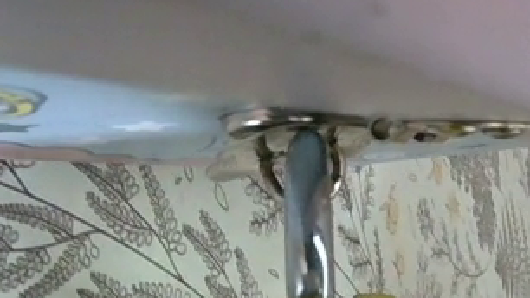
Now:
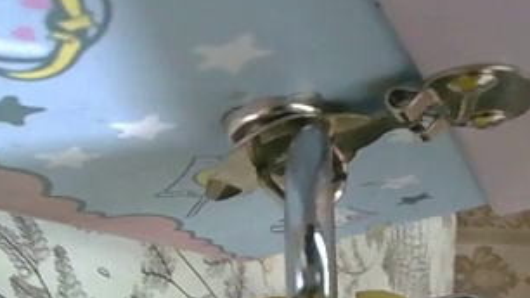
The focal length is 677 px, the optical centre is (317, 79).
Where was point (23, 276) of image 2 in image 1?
[214, 276]
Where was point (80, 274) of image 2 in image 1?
[256, 275]
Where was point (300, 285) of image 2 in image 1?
moved
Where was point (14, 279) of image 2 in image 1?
[208, 279]
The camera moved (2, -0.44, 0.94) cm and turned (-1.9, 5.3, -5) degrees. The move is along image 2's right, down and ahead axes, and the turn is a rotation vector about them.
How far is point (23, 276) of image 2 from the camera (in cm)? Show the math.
In image 1: (214, 276)
Lens distortion: small
Without the rotation = (214, 276) rotated by (1.9, -5.3, 5) degrees = (134, 243)
Shift in x = 134 - 23 = 111 px
Pixels from centre = 134 - 317 = -183 px
Depth = (focal length · move right - pixels from centre · move ahead) / shift = (677 · 2 - (-183) · 0.94) / 111 = (1354 - (-172.02)) / 111 = 1526.02 / 111 = 13.7 cm
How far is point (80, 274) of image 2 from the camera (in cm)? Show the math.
In image 1: (256, 275)
Lens distortion: small
Without the rotation = (256, 275) rotated by (1.9, -5.3, 5) degrees = (177, 245)
Shift in x = 177 - 80 = 97 px
Pixels from centre = 177 - 317 = -140 px
Depth = (focal length · move right - pixels from centre · move ahead) / shift = (677 · 2 - (-140) · 0.94) / 97 = (1354 - (-131.6)) / 97 = 1485.6 / 97 = 15.3 cm
